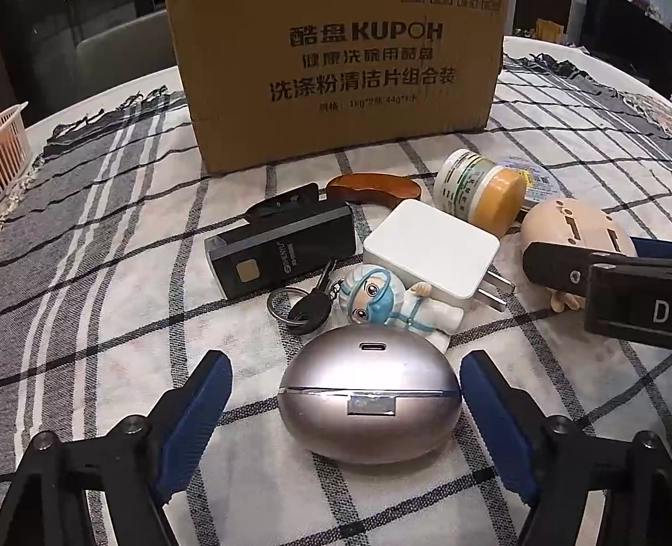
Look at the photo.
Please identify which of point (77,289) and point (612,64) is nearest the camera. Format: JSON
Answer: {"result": "point (77,289)"}
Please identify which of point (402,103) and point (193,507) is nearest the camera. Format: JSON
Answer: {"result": "point (193,507)"}
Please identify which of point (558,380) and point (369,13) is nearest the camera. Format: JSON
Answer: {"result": "point (558,380)"}
